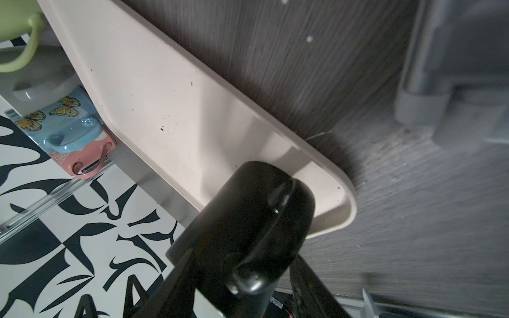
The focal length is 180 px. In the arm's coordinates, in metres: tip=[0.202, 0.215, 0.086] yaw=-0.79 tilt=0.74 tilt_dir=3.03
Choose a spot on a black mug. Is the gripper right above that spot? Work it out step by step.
Black mug: pixel (244, 236)
Where the gripper would land: (303, 167)
Gap right in the picture ≈ -0.011 m
Gap up in the picture ≈ -0.013 m
Picture right, in the arm's axes = (cos(yaw), sin(yaw)) = (cos(-0.79), sin(-0.79)) = (0.704, -0.710)
Picture up, in the arm's axes = (-sin(yaw), cos(yaw)) = (0.710, 0.704)
Move = gap right × picture right + gap up × picture up = -0.011 × (0.704, -0.710) + (-0.013) × (0.710, 0.704) = (-0.017, -0.001) m
Target = tip + move = (0.202, 0.215) + (-0.017, -0.001) = (0.185, 0.214) m
Length of the move = √((-0.017)² + (-0.001)²) = 0.017 m
Lined up (within 0.02 m)? 0.017 < 0.02, so yes
